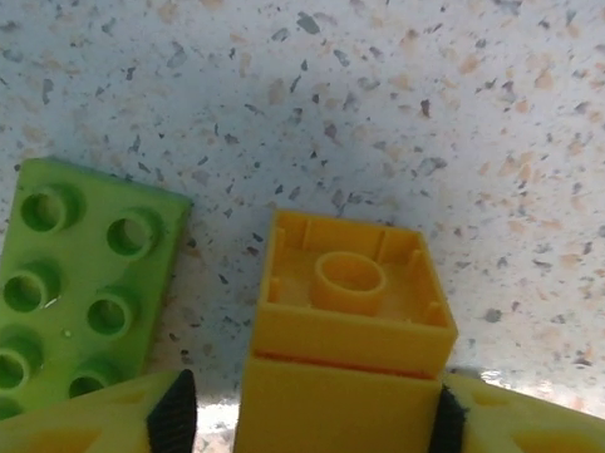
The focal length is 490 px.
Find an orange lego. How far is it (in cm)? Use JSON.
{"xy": [352, 294], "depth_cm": 7.7}
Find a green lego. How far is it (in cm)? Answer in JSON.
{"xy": [74, 294], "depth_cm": 9.5}
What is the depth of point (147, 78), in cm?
9.9
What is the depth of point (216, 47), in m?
0.10
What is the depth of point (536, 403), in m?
0.07
